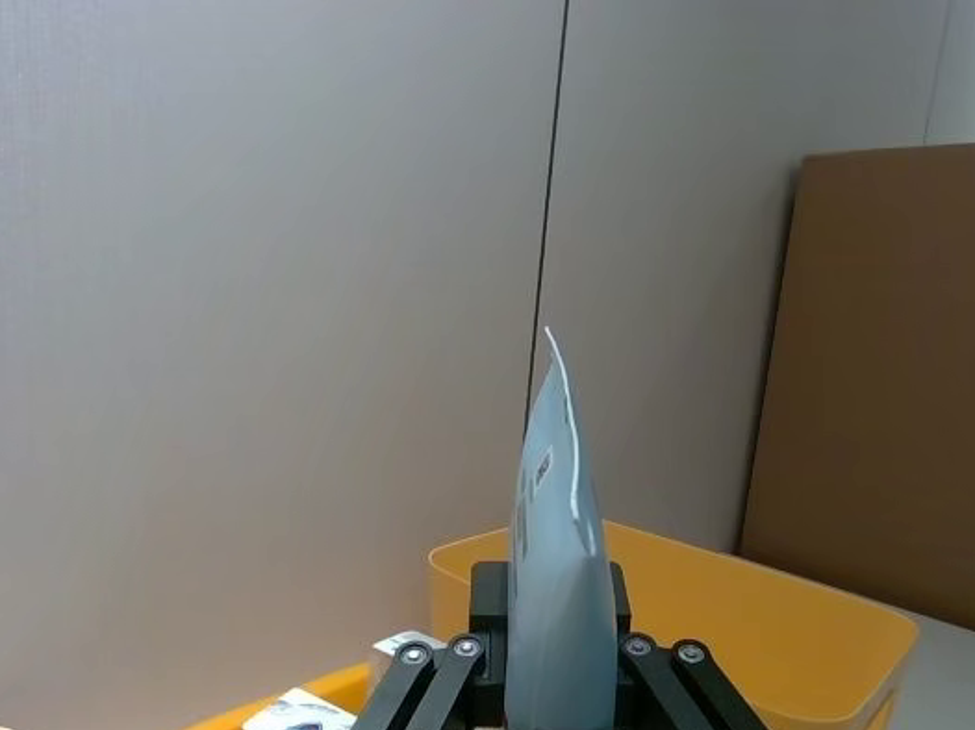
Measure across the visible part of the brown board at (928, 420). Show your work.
Real size ≈ 51.6 cm
Edges: (928, 149), (928, 612)
Size in the image = 612 − 149 = 463 px
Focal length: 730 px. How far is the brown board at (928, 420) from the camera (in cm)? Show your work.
Depth = focal length × real size ÷ size in the image = 730 × 51.6 ÷ 463 = 81.4 cm
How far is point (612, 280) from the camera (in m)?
0.67
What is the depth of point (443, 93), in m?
0.49
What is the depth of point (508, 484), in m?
0.62
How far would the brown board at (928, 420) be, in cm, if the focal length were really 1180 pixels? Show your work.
Depth = focal length × real size ÷ size in the image = 1180 × 51.6 ÷ 463 = 131.5 cm
